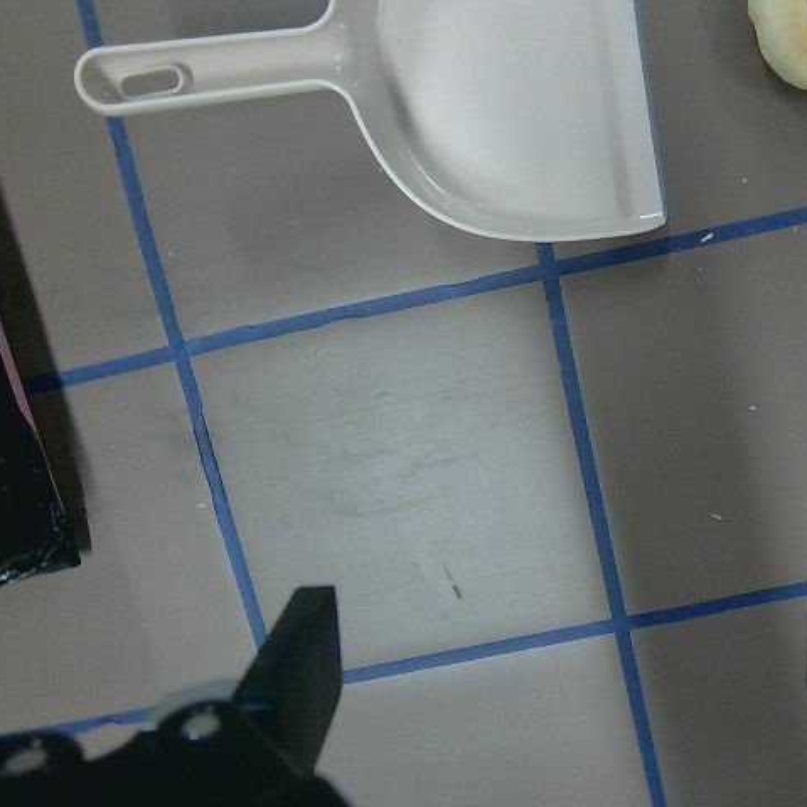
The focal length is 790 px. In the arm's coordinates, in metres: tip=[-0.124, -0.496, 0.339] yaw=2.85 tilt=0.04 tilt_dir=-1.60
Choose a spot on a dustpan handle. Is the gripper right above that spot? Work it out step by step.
Dustpan handle: at (137, 78)
Spot straight below the gripper: (556, 372)
Error right in the picture ≈ -0.210 m
Error up in the picture ≈ 0.165 m
Picture right, in the arm's axes = (cos(yaw), sin(yaw)) = (cos(2.85), sin(2.85)) = (-0.958, 0.287)
Picture up, in the arm's axes = (-sin(yaw), cos(yaw)) = (-0.287, -0.958)
Move = error right · picture right + error up · picture up = -0.210 · (-0.958, 0.287) + 0.165 · (-0.287, -0.958) = (0.154, -0.218) m
Target = tip + move = (-0.124, -0.496) + (0.154, -0.218) = (0.030, -0.714) m
Distance to move = √(0.154² + (-0.218)²) = 0.267 m
Lined up (within 0.02 m)? 0.267 ≥ 0.02, so no
